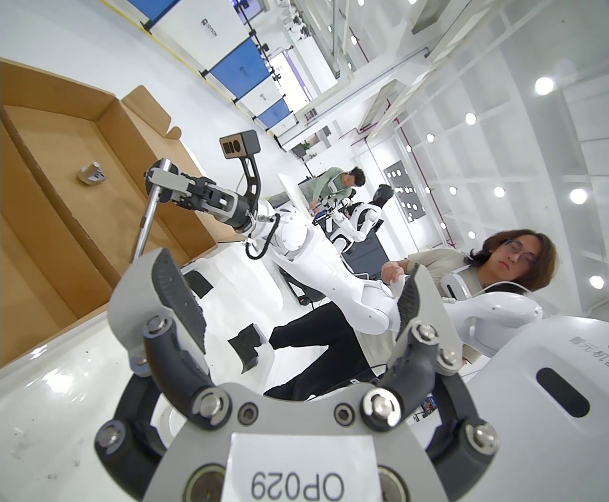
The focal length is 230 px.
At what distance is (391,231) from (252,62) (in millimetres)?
5050

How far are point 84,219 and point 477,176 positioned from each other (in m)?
6.445

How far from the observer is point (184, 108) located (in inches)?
95.43

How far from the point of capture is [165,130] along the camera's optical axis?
0.544m

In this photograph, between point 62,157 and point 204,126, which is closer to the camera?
point 62,157

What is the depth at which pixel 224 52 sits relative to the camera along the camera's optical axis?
11.219ft

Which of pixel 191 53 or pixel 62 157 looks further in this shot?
pixel 191 53

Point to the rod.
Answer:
(144, 223)

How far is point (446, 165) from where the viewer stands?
5.526m

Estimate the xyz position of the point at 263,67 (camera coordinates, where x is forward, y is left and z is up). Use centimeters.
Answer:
(403.9, 60.3, 347.8)

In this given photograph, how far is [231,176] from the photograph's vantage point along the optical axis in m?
2.751

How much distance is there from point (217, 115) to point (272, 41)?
3.069 metres

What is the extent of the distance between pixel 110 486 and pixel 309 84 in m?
6.989

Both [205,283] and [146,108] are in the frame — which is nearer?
[205,283]

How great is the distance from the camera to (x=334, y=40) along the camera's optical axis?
4899 mm

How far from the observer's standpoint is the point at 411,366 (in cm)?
7.1

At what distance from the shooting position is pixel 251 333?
1.202ft

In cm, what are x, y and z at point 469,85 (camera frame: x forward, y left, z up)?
(387.3, -317.1, 312.2)
